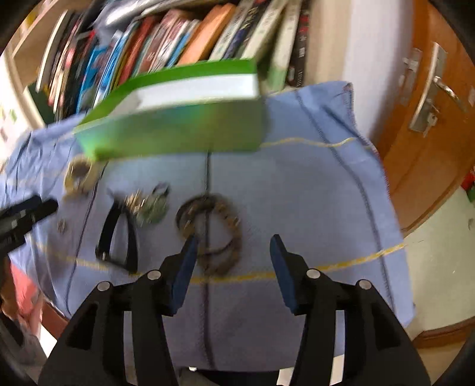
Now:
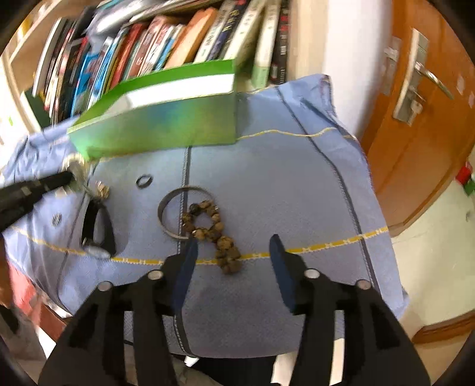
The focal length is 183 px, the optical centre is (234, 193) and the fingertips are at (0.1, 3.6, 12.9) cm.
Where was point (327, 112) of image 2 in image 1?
[349, 121]
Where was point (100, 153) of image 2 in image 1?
[109, 154]
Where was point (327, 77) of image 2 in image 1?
[349, 85]
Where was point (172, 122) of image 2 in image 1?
[189, 125]
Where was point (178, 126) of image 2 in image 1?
[196, 130]
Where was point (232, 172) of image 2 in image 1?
[256, 183]
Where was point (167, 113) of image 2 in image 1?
[183, 115]
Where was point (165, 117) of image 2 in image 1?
[181, 120]
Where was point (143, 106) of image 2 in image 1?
[157, 106]
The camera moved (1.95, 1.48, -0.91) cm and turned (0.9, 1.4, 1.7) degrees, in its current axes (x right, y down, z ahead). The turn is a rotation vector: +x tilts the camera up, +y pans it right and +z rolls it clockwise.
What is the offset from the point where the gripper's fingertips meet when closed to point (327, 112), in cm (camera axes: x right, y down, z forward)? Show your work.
Match in image 1: (349, 121)
Lens distortion: too large to triangulate
Depth by eye ≈ 22.3 cm
Right of the camera ≈ 13.5 cm
Down from the camera ≈ -11.9 cm
From the fingertips = (right, down, depth) − fingertips = (13.5, -11.9, 22.3) − (0.1, 3.6, 12.9) = (13.4, -15.5, 9.4) cm
Between the fingers? no
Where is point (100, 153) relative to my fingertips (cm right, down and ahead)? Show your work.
Match in image 1: (109, 154)
Lens distortion: too large to triangulate
Depth by eye ≈ 23.0 cm
Right of the camera ≈ -21.5 cm
Down from the camera ≈ -6.5 cm
From the fingertips = (right, down, depth) − fingertips = (-21.5, -6.5, 23.0) − (0.1, 3.6, 12.9) = (-21.6, -10.1, 10.1) cm
Between the fingers? no
